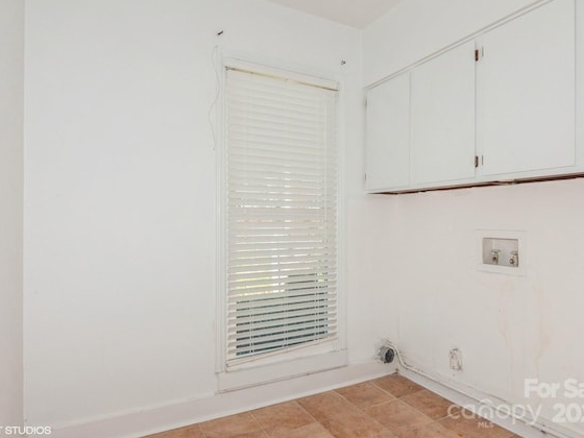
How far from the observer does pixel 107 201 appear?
207 centimetres

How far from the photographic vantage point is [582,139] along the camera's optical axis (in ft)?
5.06

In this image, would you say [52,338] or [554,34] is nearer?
[554,34]

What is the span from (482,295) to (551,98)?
1215mm

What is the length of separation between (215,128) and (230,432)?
182 centimetres

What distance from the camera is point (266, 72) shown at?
2484 millimetres

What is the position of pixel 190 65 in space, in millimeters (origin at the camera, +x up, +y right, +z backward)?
(951, -627, -2272)

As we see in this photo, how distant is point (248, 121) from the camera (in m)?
2.44

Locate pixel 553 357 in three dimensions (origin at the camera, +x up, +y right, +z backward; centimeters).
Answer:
(-74, 140, -193)

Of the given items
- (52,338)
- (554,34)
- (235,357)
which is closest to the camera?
(554,34)

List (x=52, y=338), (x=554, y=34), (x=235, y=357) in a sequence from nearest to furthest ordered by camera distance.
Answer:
(x=554, y=34)
(x=52, y=338)
(x=235, y=357)

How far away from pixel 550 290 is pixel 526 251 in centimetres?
23

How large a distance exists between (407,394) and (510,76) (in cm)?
210

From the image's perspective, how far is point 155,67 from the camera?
2181 mm

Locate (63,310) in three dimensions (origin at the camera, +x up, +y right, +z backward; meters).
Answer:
(-0.49, -1.22, -1.97)

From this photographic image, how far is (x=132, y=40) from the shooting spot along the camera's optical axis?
83.8 inches

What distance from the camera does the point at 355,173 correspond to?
9.28 feet

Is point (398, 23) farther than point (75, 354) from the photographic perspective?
Yes

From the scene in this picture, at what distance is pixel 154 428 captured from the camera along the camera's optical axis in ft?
7.02

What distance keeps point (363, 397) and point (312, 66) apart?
2373mm

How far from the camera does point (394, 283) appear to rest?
2936 mm

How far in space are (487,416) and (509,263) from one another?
3.12ft

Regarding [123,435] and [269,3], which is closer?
[123,435]
